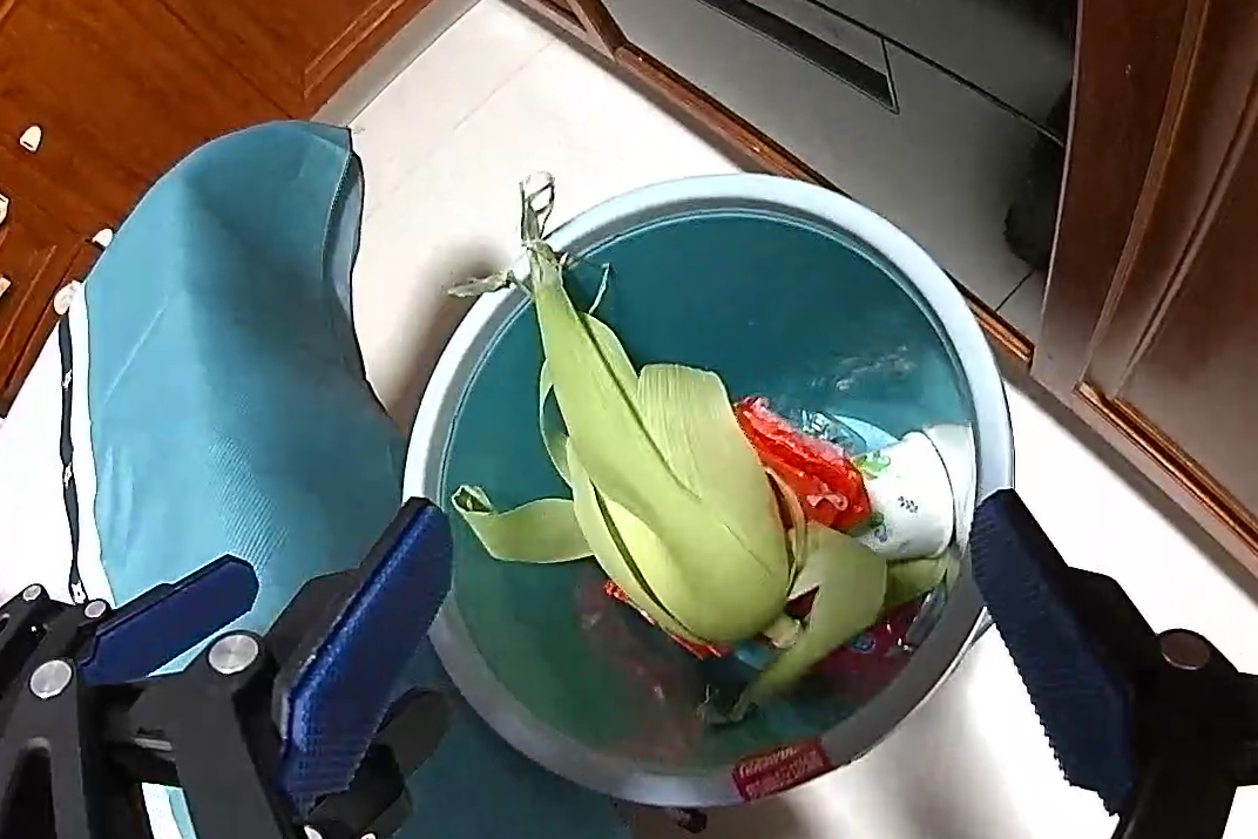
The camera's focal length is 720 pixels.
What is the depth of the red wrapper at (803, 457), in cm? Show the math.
Real size ≈ 7.1 cm
Edge pixels: (751, 398), (861, 524)
Apparent size = √((861 − 751)² + (524 − 398)²) = 167 px
Depth = focal length × real size ÷ apparent size = 720 × 7.1 ÷ 167 = 30.6 cm
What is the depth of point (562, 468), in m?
0.330
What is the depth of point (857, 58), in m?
0.407
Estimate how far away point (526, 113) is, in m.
1.037
